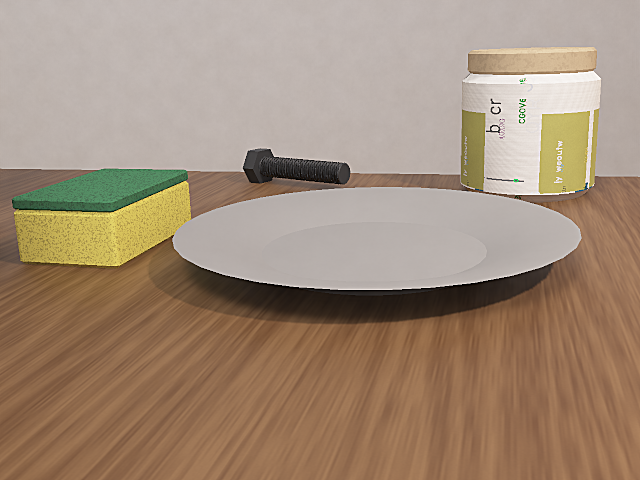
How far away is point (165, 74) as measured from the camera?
2.954 m

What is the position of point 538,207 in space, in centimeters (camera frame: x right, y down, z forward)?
(11.6, -1.7, 39.0)

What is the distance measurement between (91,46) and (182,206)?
271.7 centimetres

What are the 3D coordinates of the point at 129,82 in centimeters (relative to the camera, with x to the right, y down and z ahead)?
(-76.5, -63.2, 295.0)

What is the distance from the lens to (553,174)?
46.2 centimetres

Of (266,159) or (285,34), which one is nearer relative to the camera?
(266,159)

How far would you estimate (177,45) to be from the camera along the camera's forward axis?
2.929 metres

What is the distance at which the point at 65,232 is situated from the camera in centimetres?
36.0

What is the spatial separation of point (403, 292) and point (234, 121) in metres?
2.789

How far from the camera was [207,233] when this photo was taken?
36.9cm

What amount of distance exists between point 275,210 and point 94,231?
10.7 centimetres

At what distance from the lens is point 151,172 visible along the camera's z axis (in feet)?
1.391

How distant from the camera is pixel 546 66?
0.448 metres

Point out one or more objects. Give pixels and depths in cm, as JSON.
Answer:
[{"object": "plate", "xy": [376, 239], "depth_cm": 38.3}, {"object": "sponge", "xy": [101, 217], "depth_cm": 35.3}]

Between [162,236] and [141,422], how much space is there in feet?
0.654

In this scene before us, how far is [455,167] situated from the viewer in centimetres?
314.9

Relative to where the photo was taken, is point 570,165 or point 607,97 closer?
point 570,165

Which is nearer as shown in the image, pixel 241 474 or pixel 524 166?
pixel 241 474
